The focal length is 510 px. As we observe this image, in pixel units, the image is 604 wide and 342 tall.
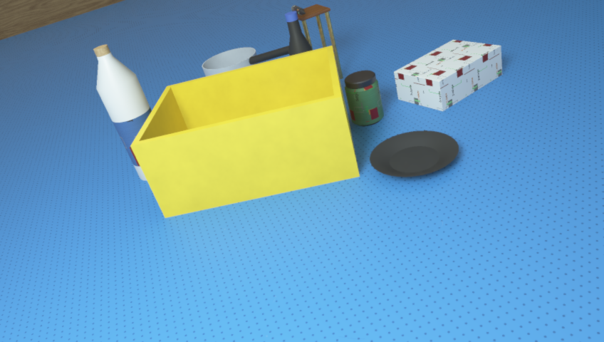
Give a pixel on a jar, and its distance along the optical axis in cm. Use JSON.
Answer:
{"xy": [364, 97], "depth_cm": 110.2}

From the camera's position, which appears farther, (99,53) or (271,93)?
(271,93)

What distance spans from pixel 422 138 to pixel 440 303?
426 millimetres

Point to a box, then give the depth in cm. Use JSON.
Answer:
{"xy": [449, 74], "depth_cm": 109.4}

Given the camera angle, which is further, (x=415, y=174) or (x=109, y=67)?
(x=109, y=67)

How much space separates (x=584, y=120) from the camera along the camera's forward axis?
94.5 centimetres

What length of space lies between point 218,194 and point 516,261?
55.4 centimetres

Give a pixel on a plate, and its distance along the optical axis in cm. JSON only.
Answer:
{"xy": [414, 153], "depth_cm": 98.8}

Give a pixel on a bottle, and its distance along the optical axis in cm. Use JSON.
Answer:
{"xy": [122, 99], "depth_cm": 108.0}

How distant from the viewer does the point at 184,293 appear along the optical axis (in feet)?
2.662

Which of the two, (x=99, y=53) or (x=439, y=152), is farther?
(x=99, y=53)

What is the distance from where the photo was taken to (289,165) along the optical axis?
96.1 centimetres

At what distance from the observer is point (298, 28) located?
125.3 centimetres

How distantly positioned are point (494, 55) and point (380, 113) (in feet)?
0.975

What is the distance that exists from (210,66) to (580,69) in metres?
1.024

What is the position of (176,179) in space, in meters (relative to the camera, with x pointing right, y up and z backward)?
(-0.242, -0.016, -0.975)

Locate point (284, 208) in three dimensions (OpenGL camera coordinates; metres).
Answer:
(-0.033, -0.070, -0.945)

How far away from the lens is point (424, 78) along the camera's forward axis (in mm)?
1109

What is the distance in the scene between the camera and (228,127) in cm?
91.9

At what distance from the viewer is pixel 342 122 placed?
3.001 feet

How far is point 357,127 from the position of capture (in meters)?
1.148
